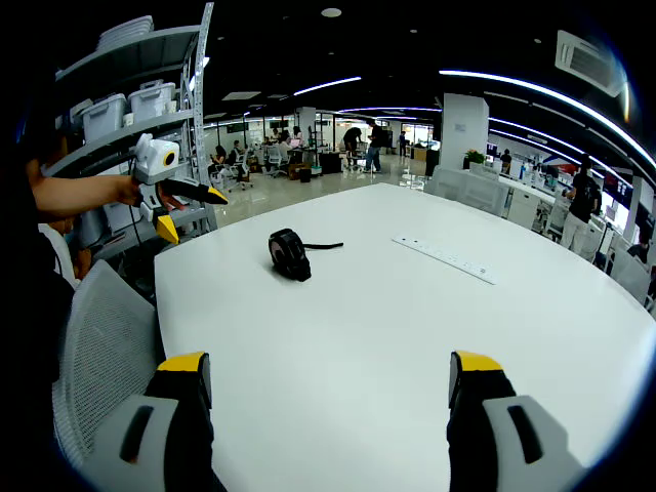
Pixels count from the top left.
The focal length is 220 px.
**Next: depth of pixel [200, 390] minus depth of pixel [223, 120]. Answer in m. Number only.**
-4.634

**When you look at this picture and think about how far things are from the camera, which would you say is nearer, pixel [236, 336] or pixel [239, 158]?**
pixel [236, 336]

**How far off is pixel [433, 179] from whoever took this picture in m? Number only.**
1.050

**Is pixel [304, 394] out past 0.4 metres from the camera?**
Nope.

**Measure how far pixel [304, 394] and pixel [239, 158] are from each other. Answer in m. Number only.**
5.755

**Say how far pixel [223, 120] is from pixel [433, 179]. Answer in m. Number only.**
6.110

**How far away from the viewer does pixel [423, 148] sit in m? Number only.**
5.147

